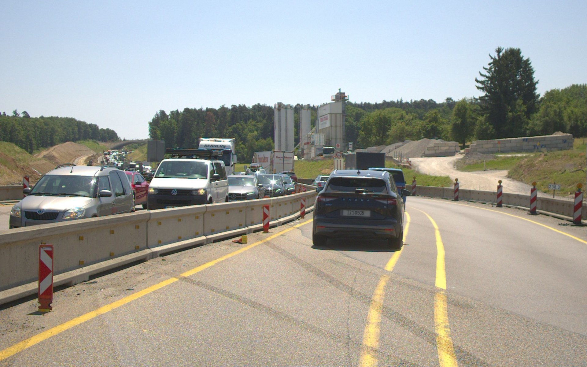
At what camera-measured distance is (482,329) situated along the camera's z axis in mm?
10236

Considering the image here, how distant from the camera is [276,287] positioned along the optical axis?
13871mm

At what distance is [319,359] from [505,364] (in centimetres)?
150

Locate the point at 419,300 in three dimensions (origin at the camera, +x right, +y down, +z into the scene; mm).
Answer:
(1526, 1426, 12502)

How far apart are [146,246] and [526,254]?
27.1ft

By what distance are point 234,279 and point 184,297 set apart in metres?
2.33

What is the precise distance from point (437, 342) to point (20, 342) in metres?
3.67

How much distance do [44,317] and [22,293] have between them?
0.75m

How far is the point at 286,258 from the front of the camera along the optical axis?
18.3 m

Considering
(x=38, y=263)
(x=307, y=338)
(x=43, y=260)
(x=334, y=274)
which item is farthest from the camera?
(x=334, y=274)

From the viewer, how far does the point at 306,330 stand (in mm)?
9991

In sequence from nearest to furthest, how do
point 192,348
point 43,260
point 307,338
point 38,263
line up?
point 192,348 → point 307,338 → point 43,260 → point 38,263

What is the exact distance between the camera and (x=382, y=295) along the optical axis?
512 inches

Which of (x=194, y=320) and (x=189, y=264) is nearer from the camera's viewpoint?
(x=194, y=320)

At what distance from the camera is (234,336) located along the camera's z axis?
9.61m

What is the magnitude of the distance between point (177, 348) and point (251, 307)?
2755 millimetres

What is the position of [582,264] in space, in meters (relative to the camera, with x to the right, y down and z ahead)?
(5.40, 1.55, 19.41)

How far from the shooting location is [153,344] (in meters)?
8.96

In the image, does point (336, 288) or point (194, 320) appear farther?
point (336, 288)

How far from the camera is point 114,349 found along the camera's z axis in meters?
8.81

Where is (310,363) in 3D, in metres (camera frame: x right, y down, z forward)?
(0.15, 1.44, 8.29)

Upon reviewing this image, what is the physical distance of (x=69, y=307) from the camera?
36.9 feet
